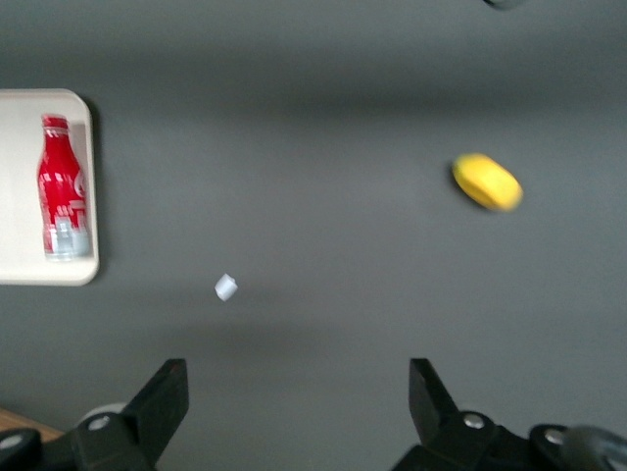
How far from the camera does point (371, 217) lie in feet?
1.727

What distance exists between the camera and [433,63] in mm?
507

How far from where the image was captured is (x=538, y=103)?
0.505 m

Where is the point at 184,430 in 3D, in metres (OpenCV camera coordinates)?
(-0.200, 0.292, 0.563)

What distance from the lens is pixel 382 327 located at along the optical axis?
0.538 metres

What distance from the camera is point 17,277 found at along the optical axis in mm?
553

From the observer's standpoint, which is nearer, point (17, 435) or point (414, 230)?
point (17, 435)

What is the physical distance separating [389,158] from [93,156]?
0.420m

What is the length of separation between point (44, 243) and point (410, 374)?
0.575 m

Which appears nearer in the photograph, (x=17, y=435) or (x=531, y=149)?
(x=17, y=435)

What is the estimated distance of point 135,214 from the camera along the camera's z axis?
0.540 metres

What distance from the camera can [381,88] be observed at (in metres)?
0.512

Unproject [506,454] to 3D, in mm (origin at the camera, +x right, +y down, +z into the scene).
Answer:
(45, 53, 90)

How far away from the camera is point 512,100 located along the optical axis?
1.659 ft

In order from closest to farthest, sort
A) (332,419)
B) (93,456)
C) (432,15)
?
(93,456)
(432,15)
(332,419)

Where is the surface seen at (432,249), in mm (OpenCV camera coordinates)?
(160, 19, 526)

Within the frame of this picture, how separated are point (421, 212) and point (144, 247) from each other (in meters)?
0.398

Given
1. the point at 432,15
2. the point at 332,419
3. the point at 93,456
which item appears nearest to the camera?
the point at 93,456

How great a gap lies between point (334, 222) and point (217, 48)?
0.949 ft

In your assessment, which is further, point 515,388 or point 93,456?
point 515,388

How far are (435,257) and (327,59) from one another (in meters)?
0.310

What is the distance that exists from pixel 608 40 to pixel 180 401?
648 mm

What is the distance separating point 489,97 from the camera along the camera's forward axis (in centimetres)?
50.7
